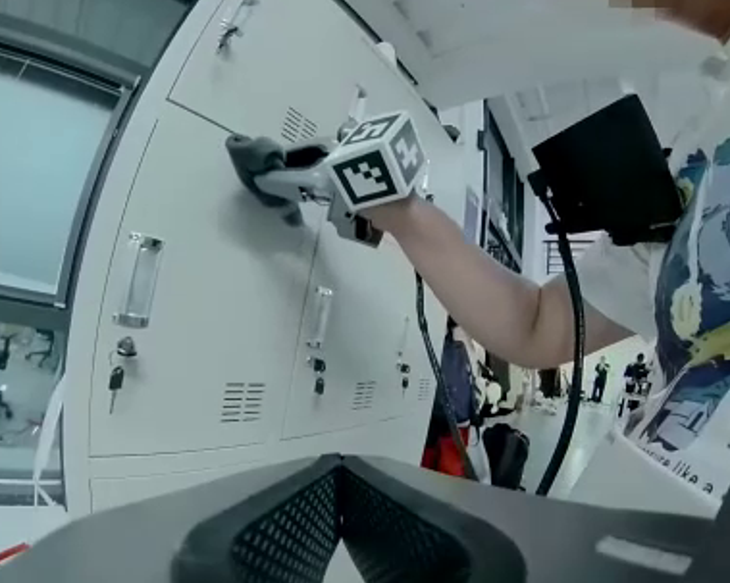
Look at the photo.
> Would pixel (522, 135) be farther from the viewpoint than pixel (255, 149)? True or false?
True
> Quick one: depth of pixel (276, 166) in cm? Just the number.
34.1
> Order pixel (428, 174) and pixel (168, 431) by distance to the camera: which is closest?
pixel (168, 431)
> Guess how far pixel (180, 378) is from the lens. (in cm) Just the number.
32.0
> I want to know how far pixel (351, 347) is from the camera. (in cm) Just the number.
57.1
> Please compute the straight-line distance between pixel (522, 135) and pixel (255, 149). (in cm) Just the number.
551.2
> Pixel (428, 174) is how far from pixel (351, 347) in cm? Just the number.
54.5
